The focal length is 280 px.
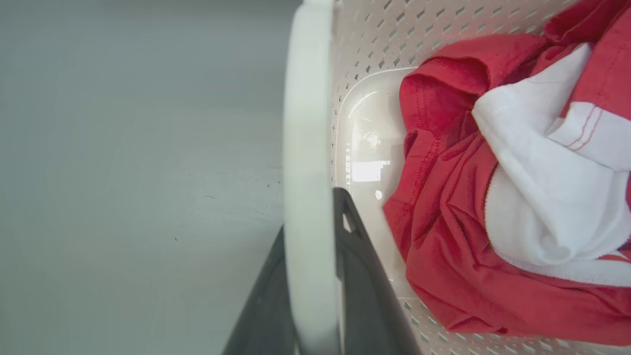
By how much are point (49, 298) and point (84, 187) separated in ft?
0.301

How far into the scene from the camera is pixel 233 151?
0.217m

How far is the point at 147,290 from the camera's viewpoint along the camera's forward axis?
0.212 meters

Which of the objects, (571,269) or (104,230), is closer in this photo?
(571,269)

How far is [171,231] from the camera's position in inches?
8.40

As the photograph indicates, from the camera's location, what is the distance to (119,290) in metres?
0.211

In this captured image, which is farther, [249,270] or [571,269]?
[249,270]

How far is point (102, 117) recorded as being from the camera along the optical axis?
209mm

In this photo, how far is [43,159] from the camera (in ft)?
0.672

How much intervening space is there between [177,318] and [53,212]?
123mm

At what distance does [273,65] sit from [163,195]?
0.423 ft

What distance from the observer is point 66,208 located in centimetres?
20.7

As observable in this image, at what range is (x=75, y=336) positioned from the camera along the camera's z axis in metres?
0.207

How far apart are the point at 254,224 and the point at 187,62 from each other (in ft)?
0.431

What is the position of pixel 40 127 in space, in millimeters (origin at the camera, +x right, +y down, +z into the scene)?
(-203, -38, 204)

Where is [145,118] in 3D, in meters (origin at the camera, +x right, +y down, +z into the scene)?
(-0.126, -0.044, 0.212)

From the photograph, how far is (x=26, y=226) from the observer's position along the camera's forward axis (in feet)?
0.671

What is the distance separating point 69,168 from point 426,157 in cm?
25.4

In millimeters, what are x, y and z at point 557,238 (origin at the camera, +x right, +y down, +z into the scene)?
(97, 24, 107)

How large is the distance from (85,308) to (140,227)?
3.06 inches
